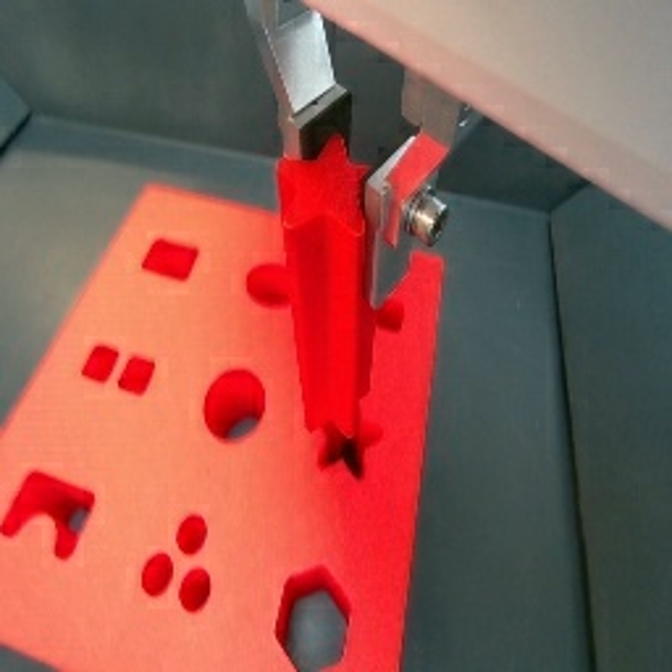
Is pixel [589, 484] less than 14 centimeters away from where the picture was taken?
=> No.
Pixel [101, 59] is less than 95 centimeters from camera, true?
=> Yes.
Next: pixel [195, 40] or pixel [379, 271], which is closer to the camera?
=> pixel [379, 271]
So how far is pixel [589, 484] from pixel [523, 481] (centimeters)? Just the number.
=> 4
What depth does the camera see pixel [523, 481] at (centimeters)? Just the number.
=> 27
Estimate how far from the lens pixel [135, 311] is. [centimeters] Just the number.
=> 26
